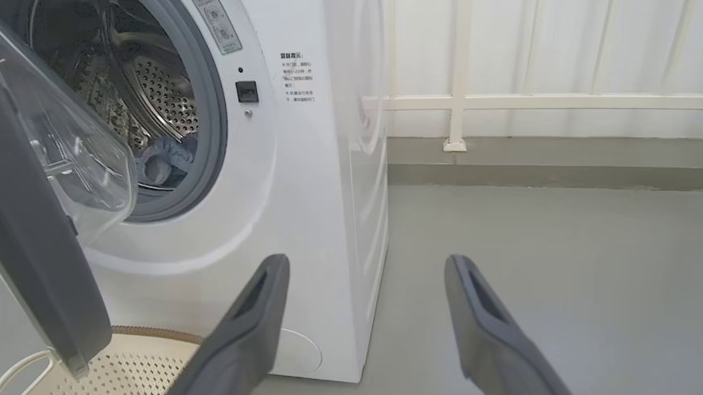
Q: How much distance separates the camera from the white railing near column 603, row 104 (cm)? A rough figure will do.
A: 105 centimeters
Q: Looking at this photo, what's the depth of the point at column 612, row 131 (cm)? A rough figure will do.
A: 117 centimeters
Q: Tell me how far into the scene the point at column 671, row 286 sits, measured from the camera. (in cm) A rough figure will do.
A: 71 centimeters
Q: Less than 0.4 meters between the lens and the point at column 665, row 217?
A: nope
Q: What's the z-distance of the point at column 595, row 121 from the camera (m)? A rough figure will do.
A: 1.17 meters
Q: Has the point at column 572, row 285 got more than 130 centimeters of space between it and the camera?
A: nope
